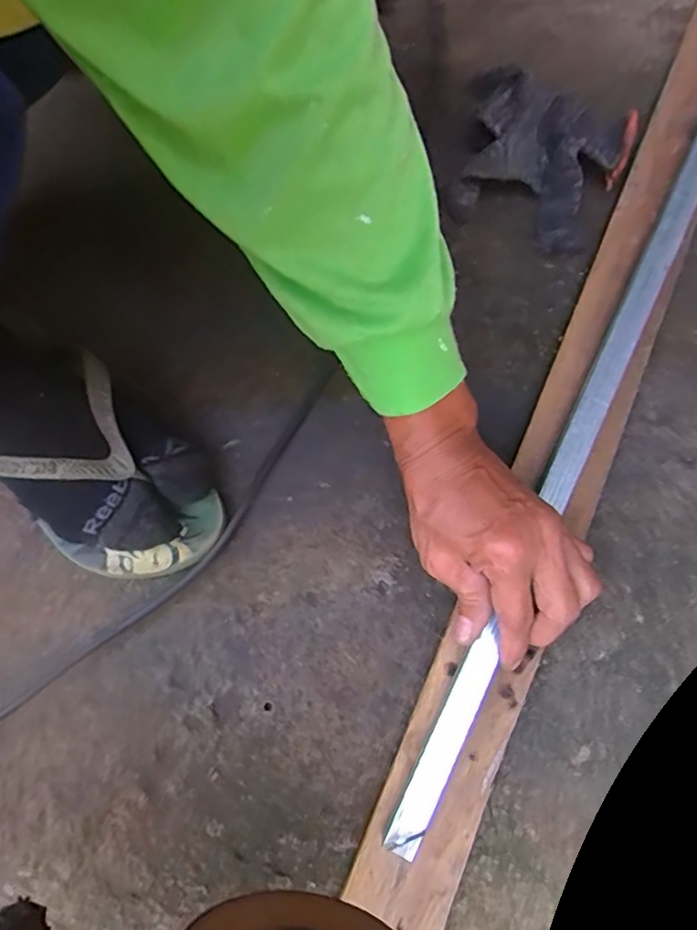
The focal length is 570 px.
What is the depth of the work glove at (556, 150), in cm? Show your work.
Edges: (470, 85), (634, 145)
True size ≈ 13.8 cm
Size in the image = √((634 - 470)² + (145 - 85)²) = 175 px
Depth = focal length · true size / size in the image = 570 · 13.8 / 175 = 44.9 cm
